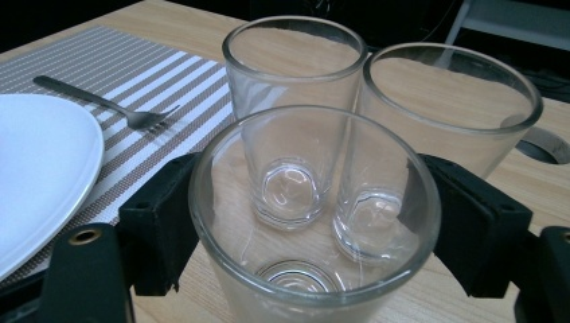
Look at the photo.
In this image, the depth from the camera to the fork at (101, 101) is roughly 0.268 metres.
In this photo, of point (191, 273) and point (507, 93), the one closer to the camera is point (507, 93).
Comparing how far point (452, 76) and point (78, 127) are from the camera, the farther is point (78, 127).
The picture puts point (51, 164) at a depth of 0.213 metres.
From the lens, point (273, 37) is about 0.149 metres away.
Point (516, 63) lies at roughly 1.607 metres from the camera.
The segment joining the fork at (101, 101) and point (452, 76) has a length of 0.281 metres.
